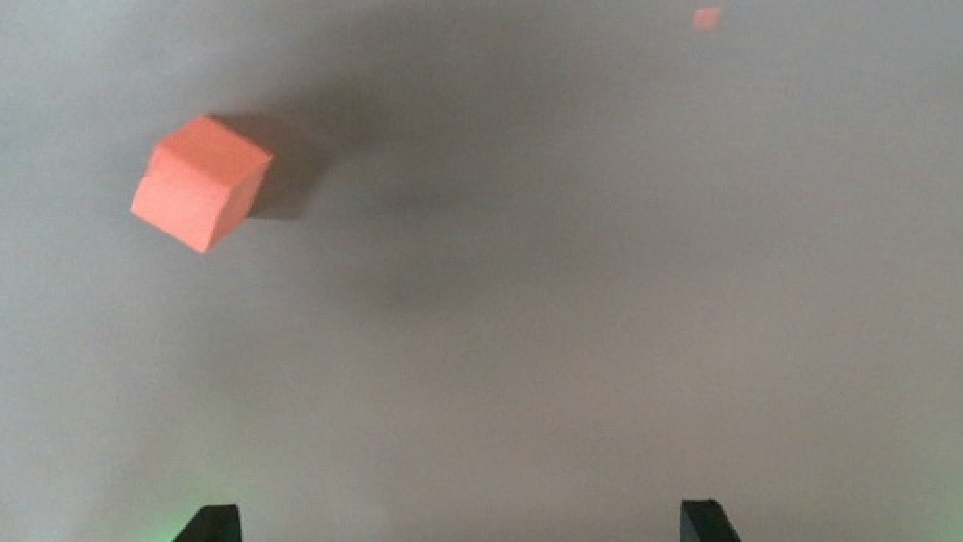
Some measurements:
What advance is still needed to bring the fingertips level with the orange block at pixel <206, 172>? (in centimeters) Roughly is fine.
35 centimeters
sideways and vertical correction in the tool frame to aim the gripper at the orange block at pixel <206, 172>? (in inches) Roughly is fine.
Left: 8 inches and up: 3 inches
